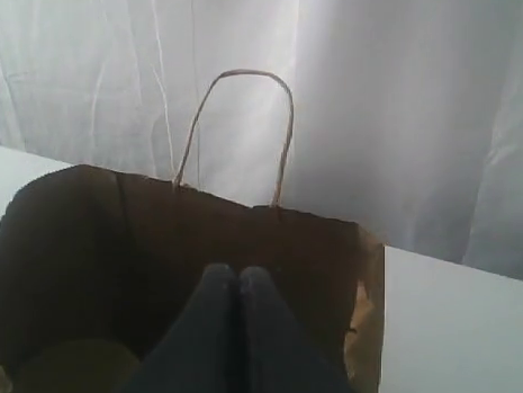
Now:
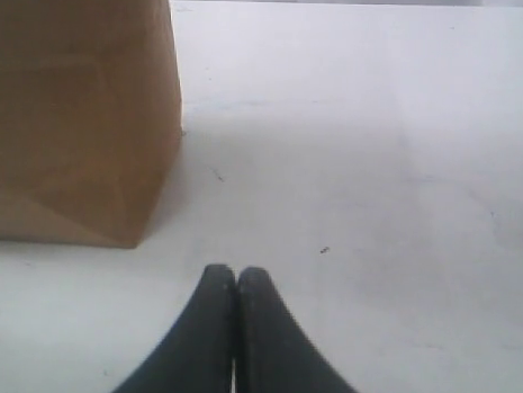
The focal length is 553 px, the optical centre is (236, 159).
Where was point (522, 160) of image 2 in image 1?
out of view
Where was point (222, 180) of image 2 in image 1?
out of view
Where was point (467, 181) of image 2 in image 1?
out of view
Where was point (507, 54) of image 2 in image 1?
out of view
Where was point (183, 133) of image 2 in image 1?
out of view
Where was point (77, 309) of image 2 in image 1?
out of view
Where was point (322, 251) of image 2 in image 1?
out of view
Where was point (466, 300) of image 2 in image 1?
out of view
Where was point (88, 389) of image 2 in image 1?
out of view
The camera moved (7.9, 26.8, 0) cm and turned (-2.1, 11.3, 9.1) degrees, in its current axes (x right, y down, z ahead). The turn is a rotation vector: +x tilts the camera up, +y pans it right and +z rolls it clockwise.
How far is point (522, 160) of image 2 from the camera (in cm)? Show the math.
In image 1: out of view, so can't triangulate
Estimated depth ≈ 42.1 cm
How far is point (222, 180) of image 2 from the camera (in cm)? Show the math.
In image 1: out of view, so can't triangulate
Estimated depth ≈ 41.7 cm
